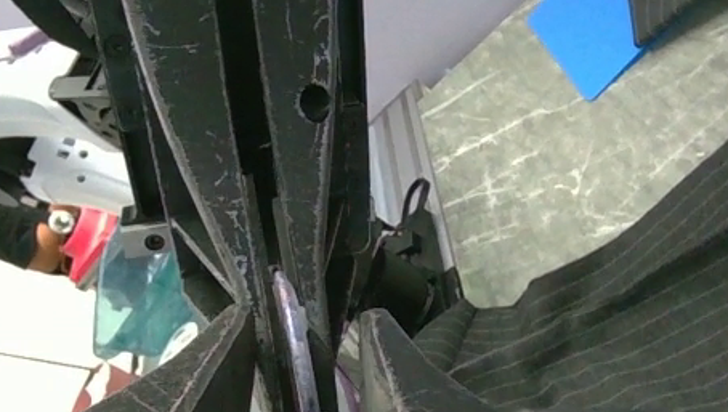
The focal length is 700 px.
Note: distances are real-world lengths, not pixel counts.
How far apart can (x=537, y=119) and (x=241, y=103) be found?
469 millimetres

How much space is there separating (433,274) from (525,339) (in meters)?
0.15

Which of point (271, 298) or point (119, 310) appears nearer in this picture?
point (271, 298)

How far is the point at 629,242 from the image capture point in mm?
455

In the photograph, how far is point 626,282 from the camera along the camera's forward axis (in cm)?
42.9

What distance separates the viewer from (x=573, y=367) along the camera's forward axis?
430mm

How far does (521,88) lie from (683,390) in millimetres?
334

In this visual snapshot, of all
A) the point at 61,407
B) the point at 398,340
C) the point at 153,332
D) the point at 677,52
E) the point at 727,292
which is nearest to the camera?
the point at 398,340

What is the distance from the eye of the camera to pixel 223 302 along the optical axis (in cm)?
19.4

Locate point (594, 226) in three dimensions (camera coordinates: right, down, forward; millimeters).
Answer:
(161, 15, 496)

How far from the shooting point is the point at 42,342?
2.84m

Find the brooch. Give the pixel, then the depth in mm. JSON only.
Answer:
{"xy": [292, 363], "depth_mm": 149}

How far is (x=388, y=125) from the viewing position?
2.622ft

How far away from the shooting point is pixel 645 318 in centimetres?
41.5

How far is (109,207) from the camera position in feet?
1.67

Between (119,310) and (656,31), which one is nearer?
(656,31)

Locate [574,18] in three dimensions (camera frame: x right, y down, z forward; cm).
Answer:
(18.2, -16.3, 61.9)

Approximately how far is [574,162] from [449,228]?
0.13 metres
